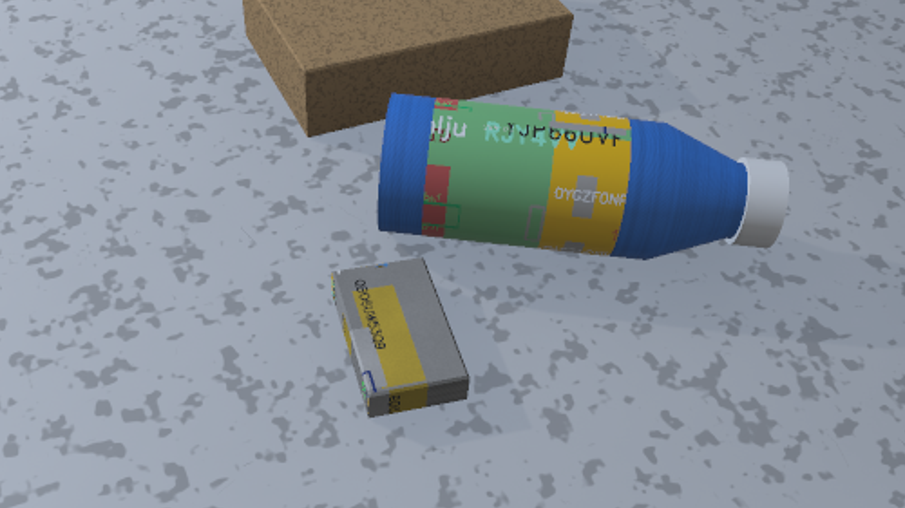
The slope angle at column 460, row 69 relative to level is 90 degrees.
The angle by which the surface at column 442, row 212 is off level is 88 degrees.
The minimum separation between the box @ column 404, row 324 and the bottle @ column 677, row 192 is 1.0 cm.
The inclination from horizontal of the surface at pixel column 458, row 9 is 0 degrees.
